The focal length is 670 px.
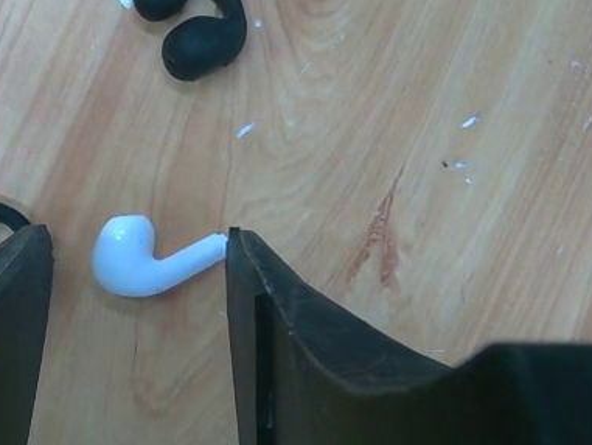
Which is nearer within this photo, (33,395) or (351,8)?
(33,395)

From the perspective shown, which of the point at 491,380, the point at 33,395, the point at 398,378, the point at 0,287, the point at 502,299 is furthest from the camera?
the point at 502,299

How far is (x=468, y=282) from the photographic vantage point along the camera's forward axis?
0.585 ft

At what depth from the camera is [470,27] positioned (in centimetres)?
16.6

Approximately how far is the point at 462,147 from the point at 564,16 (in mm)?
39

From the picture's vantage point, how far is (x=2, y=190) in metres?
0.15

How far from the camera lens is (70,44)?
14.4 centimetres

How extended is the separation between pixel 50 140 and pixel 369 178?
7.7cm

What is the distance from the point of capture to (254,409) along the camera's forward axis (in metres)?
0.10

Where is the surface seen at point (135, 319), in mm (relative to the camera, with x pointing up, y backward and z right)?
(-24, -160, -39)

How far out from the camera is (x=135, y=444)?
167 millimetres

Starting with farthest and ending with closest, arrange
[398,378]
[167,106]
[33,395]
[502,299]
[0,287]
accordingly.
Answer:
1. [502,299]
2. [167,106]
3. [33,395]
4. [0,287]
5. [398,378]

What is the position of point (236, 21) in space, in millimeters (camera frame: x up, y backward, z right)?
(44, -144, -13)

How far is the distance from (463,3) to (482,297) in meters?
0.07

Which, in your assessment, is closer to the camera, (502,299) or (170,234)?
(170,234)

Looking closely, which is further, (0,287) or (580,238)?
(580,238)

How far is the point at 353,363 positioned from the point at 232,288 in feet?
0.21

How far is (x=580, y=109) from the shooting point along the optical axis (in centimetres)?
17.6

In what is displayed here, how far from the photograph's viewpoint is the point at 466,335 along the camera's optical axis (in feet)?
0.59

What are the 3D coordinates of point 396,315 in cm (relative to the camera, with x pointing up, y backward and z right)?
(-2.2, -17.6, 2.4)

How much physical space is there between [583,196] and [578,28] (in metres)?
0.04

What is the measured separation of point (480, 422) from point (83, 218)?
0.13m

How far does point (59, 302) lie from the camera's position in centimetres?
15.5
